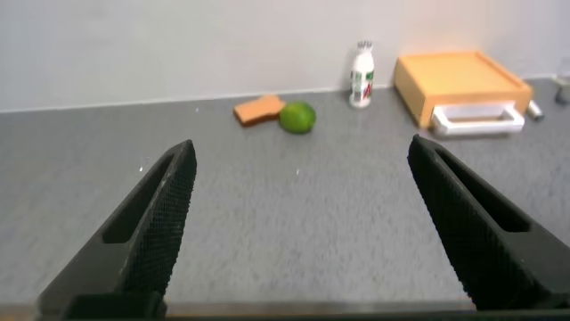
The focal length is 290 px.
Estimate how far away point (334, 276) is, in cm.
37.3
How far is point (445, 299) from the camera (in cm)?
33.9
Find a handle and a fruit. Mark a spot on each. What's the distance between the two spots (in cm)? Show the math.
Handle: pixel (501, 111), depth ≈ 55.8 cm
Fruit: pixel (297, 115), depth ≈ 59.6 cm
Gap in the image plane ≈ 39.8 cm
Depth gap = 59.6 − 55.8 = 3.8 cm
Distance = √(gap in the image plane² + depth gap²) = √(39.8² + 3.8²) = 40.0 cm
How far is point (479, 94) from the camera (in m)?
0.544
